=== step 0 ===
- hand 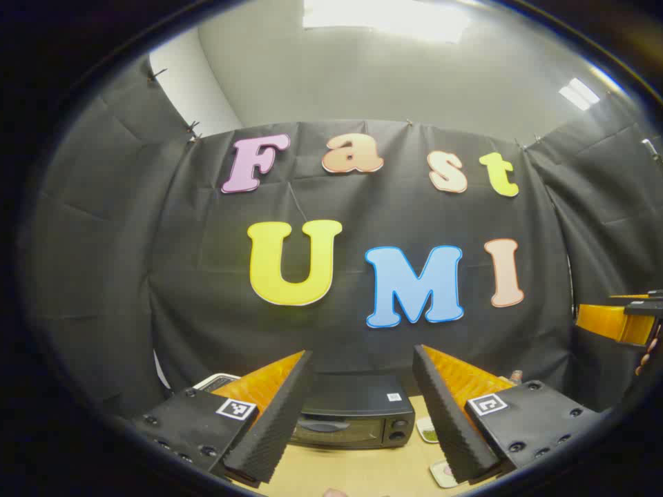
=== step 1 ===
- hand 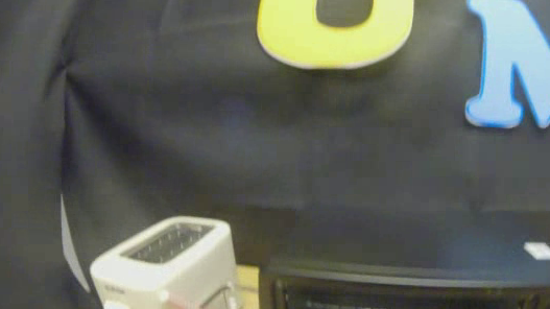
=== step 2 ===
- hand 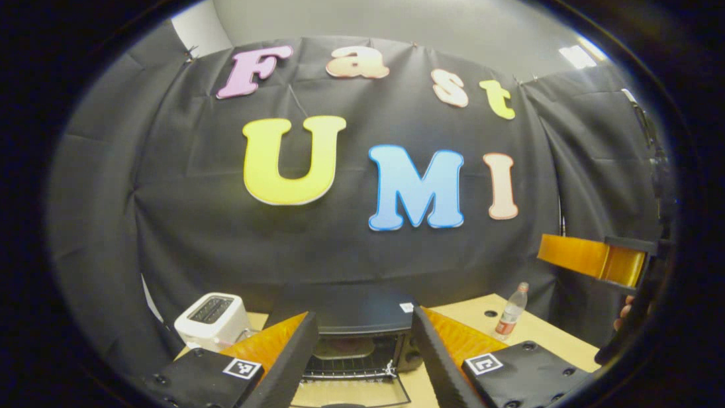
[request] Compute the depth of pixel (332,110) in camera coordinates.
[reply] ~663 mm
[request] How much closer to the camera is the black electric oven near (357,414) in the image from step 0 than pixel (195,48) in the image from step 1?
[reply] 299 mm
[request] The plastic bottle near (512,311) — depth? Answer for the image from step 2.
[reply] ~414 mm
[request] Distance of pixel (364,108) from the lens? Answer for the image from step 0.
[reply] ~1853 mm
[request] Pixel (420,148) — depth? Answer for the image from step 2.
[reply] ~709 mm
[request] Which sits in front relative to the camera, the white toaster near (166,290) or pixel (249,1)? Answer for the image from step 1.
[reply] The white toaster near (166,290)
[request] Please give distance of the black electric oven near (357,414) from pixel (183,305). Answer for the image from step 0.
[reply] ~777 mm
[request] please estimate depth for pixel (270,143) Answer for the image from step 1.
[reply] ~635 mm
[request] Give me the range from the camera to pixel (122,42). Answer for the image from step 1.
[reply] ~703 mm
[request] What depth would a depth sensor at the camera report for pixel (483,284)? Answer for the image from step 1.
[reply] ~242 mm
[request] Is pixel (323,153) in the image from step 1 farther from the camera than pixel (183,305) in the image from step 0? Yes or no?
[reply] No
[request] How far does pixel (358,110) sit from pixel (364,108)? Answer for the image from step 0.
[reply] ~74 mm
